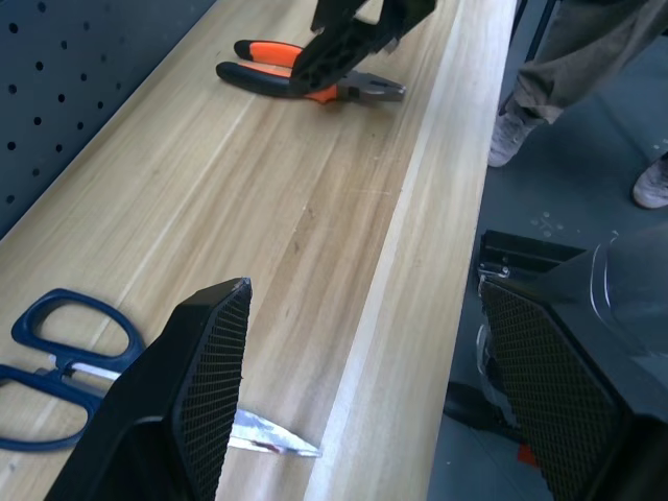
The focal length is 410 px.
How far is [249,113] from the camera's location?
12.77 inches

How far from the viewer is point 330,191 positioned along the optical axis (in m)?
0.282

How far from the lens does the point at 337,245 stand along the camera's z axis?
0.260m

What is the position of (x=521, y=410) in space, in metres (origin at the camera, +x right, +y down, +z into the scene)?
(0.038, 0.033, 0.083)

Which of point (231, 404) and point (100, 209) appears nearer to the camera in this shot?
point (231, 404)

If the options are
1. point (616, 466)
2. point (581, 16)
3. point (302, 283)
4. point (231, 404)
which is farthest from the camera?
point (581, 16)

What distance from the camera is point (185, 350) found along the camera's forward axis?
0.069 metres

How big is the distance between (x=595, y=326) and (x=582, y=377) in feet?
0.037

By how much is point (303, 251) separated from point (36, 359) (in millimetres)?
160

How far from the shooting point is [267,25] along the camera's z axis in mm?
392

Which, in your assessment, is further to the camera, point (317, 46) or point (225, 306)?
point (317, 46)

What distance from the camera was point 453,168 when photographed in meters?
0.294

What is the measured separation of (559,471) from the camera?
0.070 metres

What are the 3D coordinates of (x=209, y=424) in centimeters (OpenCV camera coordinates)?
(-2.2, 3.0, 7.1)

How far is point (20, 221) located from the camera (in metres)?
0.268

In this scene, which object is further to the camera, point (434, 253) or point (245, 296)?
point (434, 253)

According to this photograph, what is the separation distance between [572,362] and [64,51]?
1.092 ft

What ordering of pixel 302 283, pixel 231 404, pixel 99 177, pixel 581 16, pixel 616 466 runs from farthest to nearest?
pixel 581 16
pixel 99 177
pixel 302 283
pixel 231 404
pixel 616 466

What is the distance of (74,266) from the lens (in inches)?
9.93

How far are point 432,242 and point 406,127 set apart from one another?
0.340 ft

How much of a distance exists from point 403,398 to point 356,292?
0.065 m

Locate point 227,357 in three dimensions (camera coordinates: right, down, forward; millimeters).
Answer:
(-22, 22, 83)

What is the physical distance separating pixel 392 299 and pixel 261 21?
0.314m
